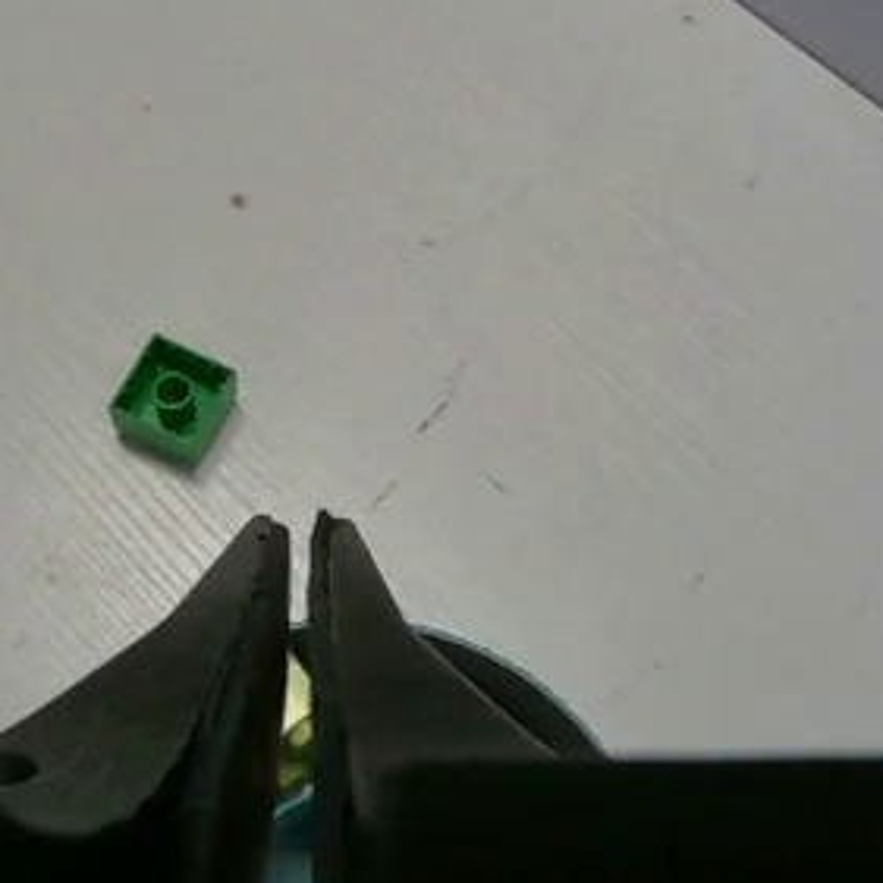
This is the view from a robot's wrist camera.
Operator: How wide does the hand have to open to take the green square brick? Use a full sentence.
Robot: The span of the green square brick from edge to edge is 36 mm.
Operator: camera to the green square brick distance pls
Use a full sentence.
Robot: The depth of the green square brick is 424 mm.
